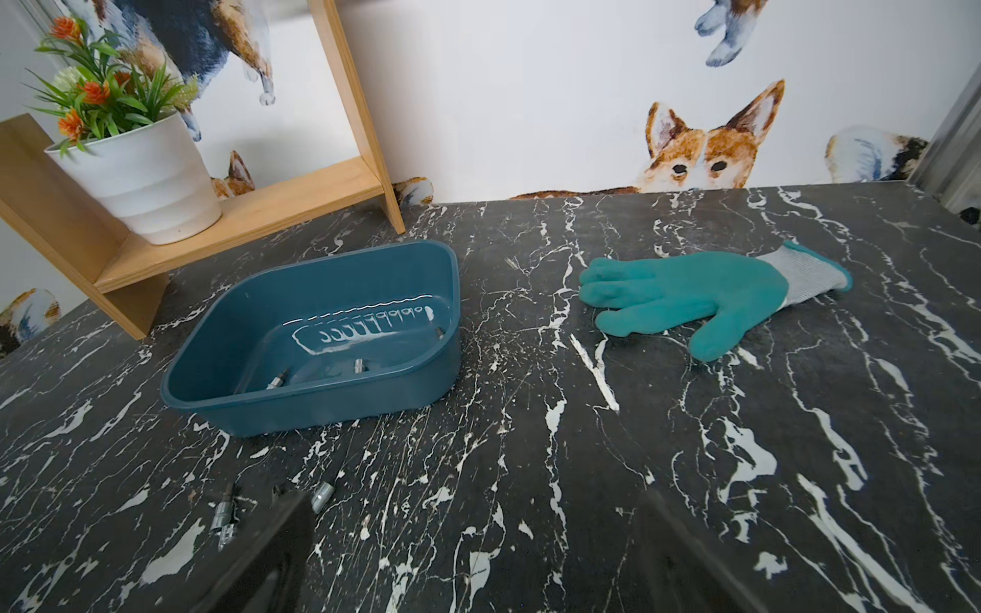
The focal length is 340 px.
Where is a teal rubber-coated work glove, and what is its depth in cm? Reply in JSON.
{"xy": [723, 286], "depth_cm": 30.9}
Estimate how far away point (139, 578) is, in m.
0.234
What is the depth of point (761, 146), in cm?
44.7
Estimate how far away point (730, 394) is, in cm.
25.7
